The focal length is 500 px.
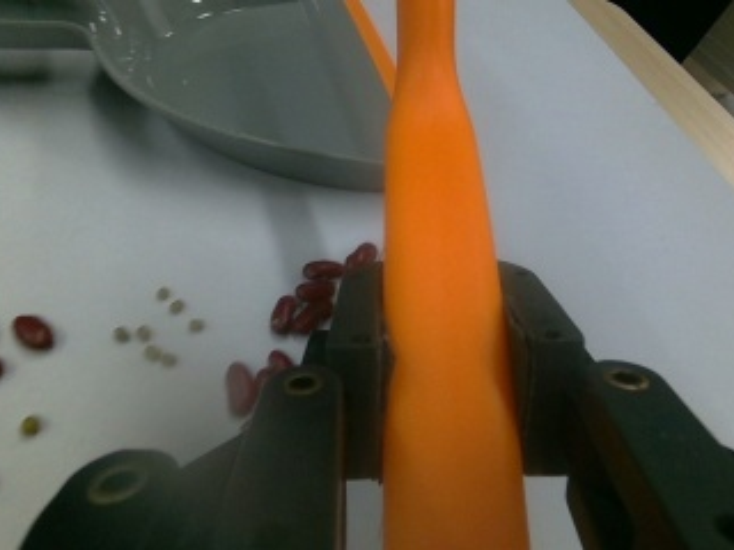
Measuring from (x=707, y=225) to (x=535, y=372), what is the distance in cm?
23.9

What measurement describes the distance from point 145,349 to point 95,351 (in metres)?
0.01

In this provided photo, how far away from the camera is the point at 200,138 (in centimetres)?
21.4

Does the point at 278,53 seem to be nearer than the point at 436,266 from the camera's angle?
No

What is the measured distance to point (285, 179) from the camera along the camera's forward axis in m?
0.22

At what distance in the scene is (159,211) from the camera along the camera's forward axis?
203 millimetres

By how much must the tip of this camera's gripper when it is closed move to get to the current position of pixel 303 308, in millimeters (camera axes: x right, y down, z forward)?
(-37, 6, 73)

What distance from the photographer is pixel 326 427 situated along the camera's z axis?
61 mm

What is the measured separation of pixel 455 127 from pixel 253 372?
11.2cm

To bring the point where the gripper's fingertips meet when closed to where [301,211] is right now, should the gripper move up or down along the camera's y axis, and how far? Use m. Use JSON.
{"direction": "up", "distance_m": 0.033}

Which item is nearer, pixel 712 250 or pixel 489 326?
pixel 489 326

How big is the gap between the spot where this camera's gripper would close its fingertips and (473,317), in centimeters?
3.2

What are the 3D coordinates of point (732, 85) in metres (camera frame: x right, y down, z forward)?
(0.991, -0.513, 1.289)

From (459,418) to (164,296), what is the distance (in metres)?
0.14

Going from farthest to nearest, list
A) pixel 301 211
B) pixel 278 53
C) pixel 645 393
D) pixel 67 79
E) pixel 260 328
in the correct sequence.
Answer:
1. pixel 278 53
2. pixel 67 79
3. pixel 301 211
4. pixel 260 328
5. pixel 645 393

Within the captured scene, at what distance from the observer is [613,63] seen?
342 millimetres

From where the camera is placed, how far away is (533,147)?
0.27 m

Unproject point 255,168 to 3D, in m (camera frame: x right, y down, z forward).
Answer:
(-0.049, -0.047, 0.224)

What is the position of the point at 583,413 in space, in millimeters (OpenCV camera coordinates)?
(30, 19, 67)

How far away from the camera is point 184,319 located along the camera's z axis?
0.578 ft

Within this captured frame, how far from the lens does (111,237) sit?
0.19 m

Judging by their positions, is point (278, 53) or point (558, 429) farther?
point (278, 53)

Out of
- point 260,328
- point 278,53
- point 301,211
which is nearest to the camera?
point 260,328

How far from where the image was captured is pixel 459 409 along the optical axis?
0.07 m

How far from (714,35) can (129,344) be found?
1688 millimetres

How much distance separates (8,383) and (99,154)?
10.4 centimetres

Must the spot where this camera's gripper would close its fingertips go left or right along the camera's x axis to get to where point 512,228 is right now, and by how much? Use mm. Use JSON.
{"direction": "right", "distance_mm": 54}
